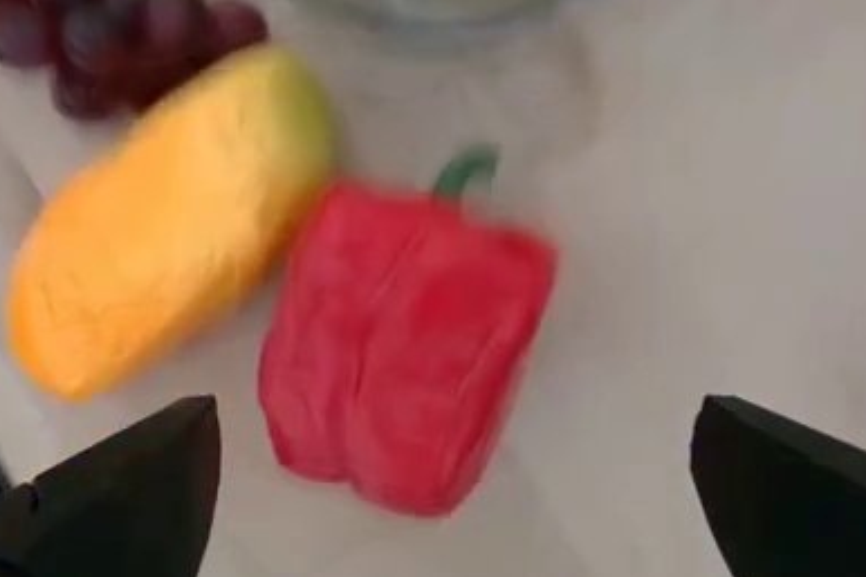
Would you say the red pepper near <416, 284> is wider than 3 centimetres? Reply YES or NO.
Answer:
YES
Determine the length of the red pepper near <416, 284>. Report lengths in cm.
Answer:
10.1 centimetres
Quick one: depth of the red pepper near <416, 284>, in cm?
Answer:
17.8 centimetres
